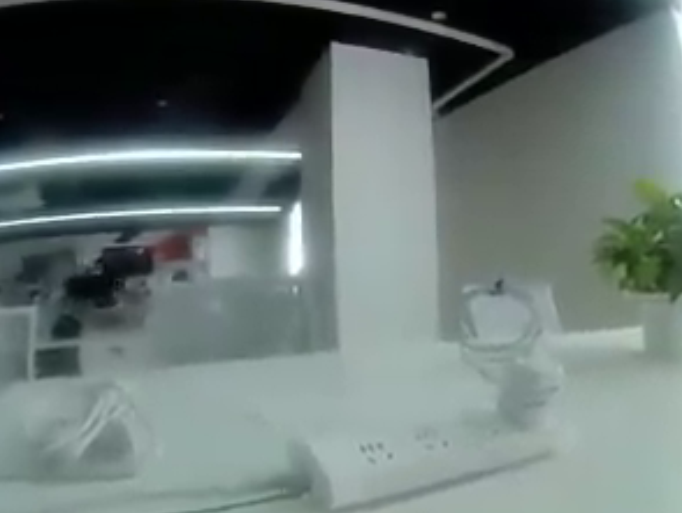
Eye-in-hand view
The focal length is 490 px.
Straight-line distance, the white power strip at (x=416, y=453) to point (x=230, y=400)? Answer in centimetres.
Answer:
29.1 centimetres
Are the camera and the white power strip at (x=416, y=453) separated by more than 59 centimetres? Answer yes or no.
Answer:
no
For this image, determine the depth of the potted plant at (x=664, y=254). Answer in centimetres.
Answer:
77.2 centimetres
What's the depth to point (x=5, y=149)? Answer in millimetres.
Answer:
3477 millimetres
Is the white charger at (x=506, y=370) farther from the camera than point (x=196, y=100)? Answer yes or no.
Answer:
no
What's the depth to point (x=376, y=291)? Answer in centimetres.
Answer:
288.7 centimetres
